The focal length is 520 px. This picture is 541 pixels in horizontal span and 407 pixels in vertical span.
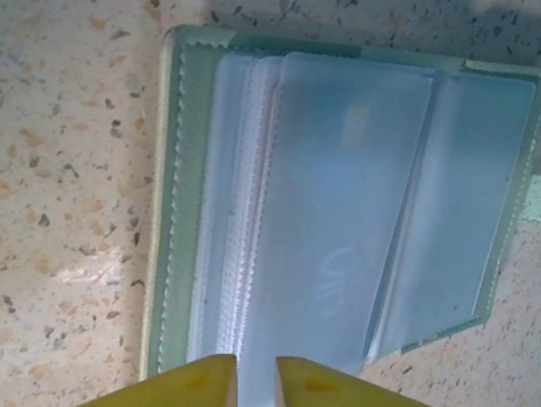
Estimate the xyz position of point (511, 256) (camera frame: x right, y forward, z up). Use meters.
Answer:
(0.107, 0.235, -0.023)

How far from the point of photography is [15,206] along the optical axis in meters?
0.095

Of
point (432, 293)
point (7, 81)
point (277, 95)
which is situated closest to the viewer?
point (7, 81)

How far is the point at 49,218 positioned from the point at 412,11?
11.0 centimetres

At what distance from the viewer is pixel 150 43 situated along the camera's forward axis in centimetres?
10.1

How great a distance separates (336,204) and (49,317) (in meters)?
0.072

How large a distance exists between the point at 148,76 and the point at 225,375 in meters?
0.060

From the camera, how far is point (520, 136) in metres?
0.189

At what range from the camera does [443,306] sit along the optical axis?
0.195m

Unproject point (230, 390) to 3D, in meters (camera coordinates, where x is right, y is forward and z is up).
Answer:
(-0.006, 0.078, -0.028)

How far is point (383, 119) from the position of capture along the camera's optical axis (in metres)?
0.132

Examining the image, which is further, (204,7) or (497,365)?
(497,365)

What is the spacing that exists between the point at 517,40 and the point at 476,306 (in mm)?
103

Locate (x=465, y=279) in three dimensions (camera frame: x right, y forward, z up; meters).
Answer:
(0.074, 0.199, -0.029)

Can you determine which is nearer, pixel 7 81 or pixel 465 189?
pixel 7 81

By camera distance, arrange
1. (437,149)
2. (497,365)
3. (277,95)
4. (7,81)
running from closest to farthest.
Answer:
(7,81) < (277,95) < (437,149) < (497,365)

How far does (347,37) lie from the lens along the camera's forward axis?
13.3cm

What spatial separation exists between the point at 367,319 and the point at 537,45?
0.396 ft

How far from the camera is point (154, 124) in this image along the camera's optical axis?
0.353 ft

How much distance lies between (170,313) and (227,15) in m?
0.067

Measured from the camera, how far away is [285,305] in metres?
0.132

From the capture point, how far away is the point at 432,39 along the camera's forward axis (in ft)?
0.505

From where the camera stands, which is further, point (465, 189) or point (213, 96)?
point (465, 189)
